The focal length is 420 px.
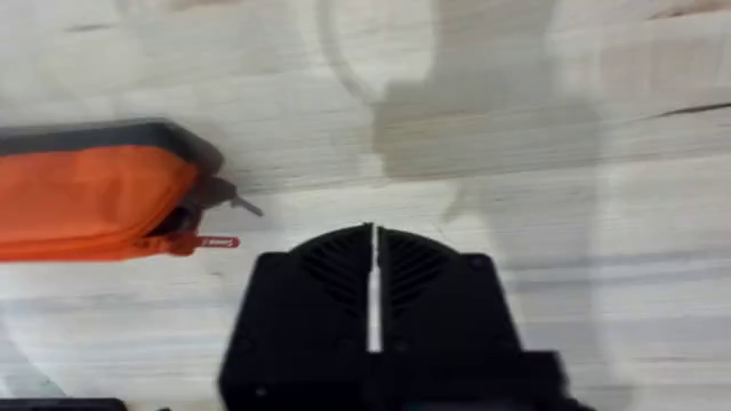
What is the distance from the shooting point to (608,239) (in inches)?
12.60

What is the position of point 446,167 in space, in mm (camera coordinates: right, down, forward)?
(55, -24, 306)

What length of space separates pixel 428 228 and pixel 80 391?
46.0 centimetres

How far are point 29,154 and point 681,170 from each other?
1.484ft

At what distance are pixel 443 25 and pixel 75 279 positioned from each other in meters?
0.40

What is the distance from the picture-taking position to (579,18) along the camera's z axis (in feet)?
0.82

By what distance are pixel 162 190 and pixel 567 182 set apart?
282 mm

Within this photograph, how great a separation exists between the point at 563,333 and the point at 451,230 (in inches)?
5.78

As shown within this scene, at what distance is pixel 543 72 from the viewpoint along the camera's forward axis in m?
0.27

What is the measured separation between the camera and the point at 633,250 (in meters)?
0.32

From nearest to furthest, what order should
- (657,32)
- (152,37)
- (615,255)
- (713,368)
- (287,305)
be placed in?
(287,305) → (657,32) → (152,37) → (615,255) → (713,368)

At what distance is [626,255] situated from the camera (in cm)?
32.5

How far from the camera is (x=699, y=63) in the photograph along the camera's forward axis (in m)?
0.25

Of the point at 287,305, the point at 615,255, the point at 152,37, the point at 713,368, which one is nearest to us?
the point at 287,305

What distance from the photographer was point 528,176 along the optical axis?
0.30 metres

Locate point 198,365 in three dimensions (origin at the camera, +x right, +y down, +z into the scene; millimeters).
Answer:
(-183, 177, 444)

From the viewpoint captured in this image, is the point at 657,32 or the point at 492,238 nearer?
the point at 657,32

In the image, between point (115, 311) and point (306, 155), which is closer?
point (306, 155)

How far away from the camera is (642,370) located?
1.243 feet

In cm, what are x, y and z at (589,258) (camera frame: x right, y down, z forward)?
(17.3, 4.7, 33.0)

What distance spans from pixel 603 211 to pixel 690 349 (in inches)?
6.67

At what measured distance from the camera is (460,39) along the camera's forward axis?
0.857ft

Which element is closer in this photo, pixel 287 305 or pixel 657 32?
pixel 287 305
